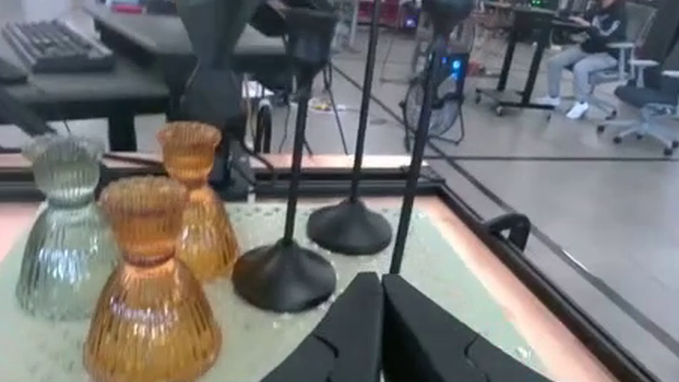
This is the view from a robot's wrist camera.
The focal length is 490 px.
Between the surface at column 616, row 26 and the holders at column 150, row 306, which is further from where the shot was taken? Reply in plain English. The surface at column 616, row 26.
What's the front-to-back distance from the surface at column 383, row 319 to the surface at column 129, row 35, relative to the camera (cm)? Reply in plain English. The surface at column 129, row 35 sits 99cm further back.
what is distance of the surface at column 648, row 143 to the camera
Measure in cm. Reply in plain English. Maybe 475cm.
What's the distance from my viewpoint to the surface at column 673, row 193 (cm)? Reply in plain English. Looks like 363cm.
